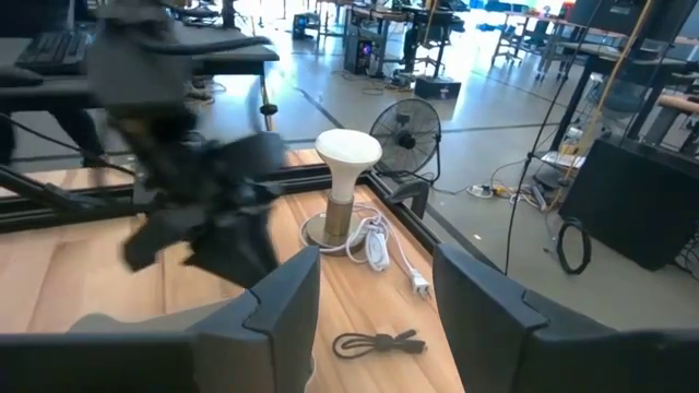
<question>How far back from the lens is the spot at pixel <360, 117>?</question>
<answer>364.5cm.</answer>
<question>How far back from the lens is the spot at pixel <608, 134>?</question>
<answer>214.9cm.</answer>
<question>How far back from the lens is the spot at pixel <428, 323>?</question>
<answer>45.5cm.</answer>
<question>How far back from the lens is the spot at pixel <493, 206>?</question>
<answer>242.1cm.</answer>
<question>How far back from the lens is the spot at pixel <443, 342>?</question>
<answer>43.3cm.</answer>
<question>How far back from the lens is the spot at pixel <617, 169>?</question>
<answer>204.3cm.</answer>
